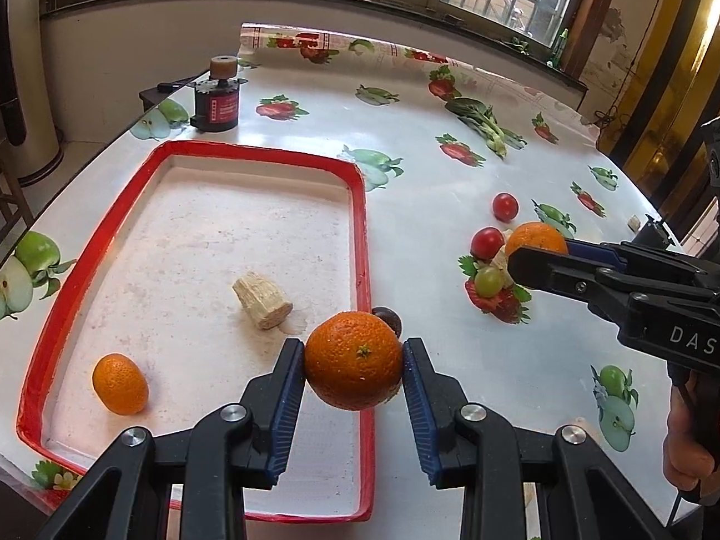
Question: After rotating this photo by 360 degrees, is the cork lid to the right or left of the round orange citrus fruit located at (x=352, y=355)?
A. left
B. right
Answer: A

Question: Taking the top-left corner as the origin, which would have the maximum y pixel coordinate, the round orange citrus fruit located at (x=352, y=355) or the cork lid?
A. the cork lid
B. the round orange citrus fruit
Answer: B

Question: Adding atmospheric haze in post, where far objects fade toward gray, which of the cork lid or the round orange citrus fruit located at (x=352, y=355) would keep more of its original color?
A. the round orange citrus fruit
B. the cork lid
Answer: A

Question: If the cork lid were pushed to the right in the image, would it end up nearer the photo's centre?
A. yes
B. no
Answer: A

